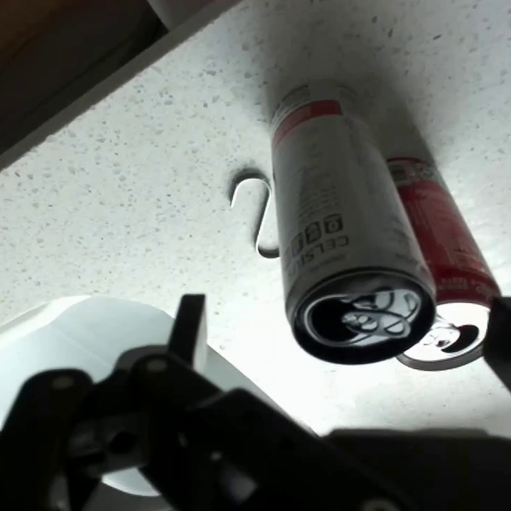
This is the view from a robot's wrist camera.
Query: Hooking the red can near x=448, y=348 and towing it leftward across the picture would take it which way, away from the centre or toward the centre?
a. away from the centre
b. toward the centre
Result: b
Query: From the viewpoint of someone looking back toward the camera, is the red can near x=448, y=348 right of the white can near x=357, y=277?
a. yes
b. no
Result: b
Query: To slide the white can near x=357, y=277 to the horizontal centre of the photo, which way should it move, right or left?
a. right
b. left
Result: b
